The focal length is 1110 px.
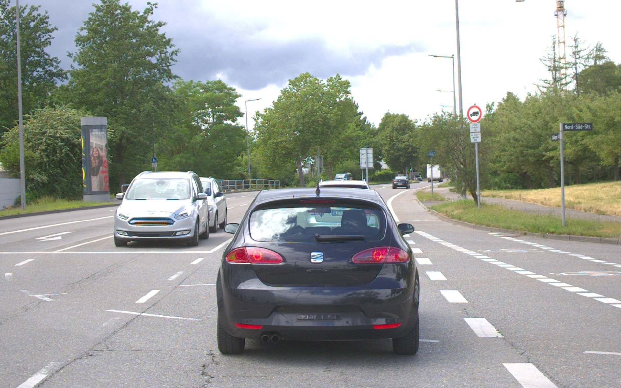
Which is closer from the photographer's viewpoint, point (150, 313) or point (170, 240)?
point (150, 313)

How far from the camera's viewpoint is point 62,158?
64.3 metres

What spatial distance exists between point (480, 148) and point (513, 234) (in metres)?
9.33

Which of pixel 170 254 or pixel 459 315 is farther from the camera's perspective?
pixel 170 254

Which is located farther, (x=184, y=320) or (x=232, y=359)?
(x=184, y=320)

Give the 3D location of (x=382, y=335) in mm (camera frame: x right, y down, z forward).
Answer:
(570, 1111, 8549)

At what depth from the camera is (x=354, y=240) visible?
30.1 ft

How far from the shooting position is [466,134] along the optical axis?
39.1 m

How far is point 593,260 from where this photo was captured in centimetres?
2139

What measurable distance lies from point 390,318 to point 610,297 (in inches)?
276

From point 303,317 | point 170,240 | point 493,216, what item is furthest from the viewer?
point 493,216

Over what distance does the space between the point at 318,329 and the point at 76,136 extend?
188ft

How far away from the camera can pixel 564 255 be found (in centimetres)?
2245

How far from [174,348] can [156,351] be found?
0.74ft

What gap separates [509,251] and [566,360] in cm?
1437

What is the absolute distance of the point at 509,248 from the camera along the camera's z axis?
24.9m

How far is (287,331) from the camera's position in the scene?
849 cm

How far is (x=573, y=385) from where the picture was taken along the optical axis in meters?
8.43

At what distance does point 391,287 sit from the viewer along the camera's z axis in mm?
8613

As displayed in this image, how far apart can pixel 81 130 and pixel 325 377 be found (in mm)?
58792

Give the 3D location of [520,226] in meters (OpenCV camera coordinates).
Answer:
(5.75, 0.98, 30.02)

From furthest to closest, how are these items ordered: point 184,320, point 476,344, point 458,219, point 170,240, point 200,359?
point 458,219
point 170,240
point 184,320
point 476,344
point 200,359

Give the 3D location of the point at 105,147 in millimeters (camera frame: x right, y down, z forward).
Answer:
(-11245, -2321, 61337)
